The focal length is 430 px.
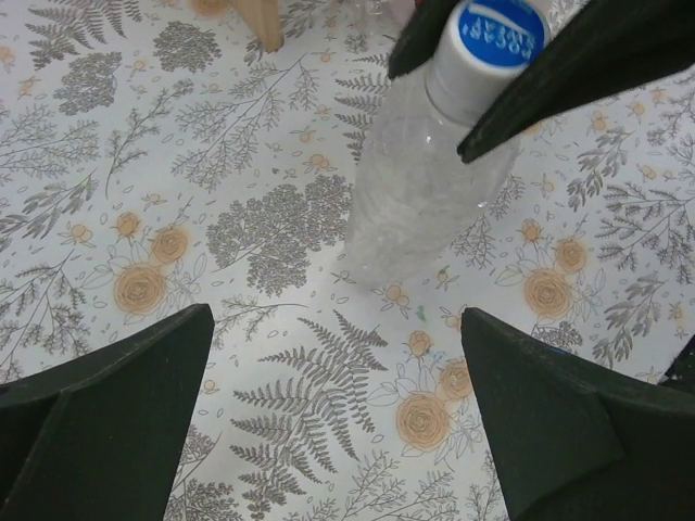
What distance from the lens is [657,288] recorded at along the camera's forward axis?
35.6cm

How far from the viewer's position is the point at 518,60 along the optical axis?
11.6 cm

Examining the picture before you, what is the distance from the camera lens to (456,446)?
311 mm

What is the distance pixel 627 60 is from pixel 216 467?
12.49 inches

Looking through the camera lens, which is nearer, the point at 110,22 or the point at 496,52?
the point at 496,52

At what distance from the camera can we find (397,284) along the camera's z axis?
341mm

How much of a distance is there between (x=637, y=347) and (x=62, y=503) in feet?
1.30

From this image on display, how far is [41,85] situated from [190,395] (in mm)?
382

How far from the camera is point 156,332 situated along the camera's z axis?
0.11 m

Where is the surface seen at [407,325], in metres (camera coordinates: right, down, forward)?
(0.054, 0.047, 0.334)

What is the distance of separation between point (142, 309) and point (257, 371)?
0.330 ft

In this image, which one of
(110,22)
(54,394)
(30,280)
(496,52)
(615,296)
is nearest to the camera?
(54,394)

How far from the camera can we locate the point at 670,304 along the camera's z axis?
353mm

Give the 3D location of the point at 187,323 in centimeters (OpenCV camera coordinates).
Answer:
(-4.6, 1.8, 12.8)

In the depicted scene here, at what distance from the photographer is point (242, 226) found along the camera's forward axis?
34.8 cm

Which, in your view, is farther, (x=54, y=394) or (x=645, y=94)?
(x=645, y=94)

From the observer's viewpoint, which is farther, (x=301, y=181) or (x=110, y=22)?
(x=110, y=22)

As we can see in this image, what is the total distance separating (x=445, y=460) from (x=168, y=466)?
0.24m

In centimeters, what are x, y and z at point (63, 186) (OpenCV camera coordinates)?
(-22.8, -6.5, 34.8)

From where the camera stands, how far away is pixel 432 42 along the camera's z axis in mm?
131

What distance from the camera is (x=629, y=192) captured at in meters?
0.38

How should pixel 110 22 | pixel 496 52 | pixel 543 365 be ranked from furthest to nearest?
pixel 110 22 > pixel 496 52 > pixel 543 365

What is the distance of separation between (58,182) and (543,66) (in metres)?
0.37
